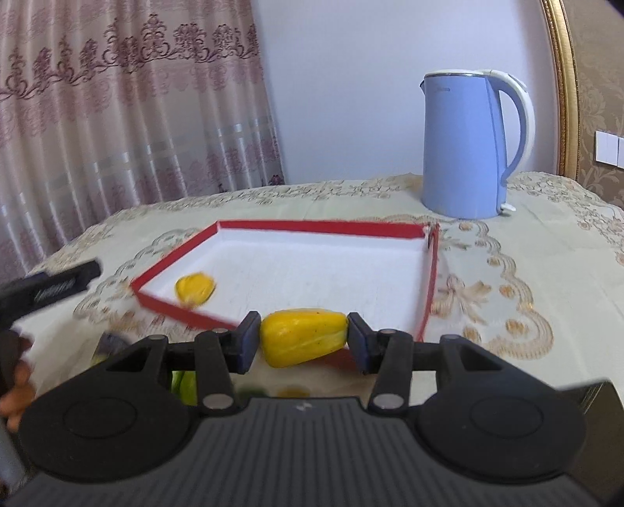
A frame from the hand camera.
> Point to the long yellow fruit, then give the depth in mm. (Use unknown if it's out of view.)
(304, 335), 122 millimetres
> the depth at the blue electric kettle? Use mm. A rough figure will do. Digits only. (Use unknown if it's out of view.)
357
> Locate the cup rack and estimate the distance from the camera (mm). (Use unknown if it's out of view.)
unknown
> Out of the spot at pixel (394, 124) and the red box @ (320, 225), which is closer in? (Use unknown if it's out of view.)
red box @ (320, 225)
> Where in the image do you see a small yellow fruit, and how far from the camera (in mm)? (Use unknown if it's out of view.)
(194, 286), 299 millimetres
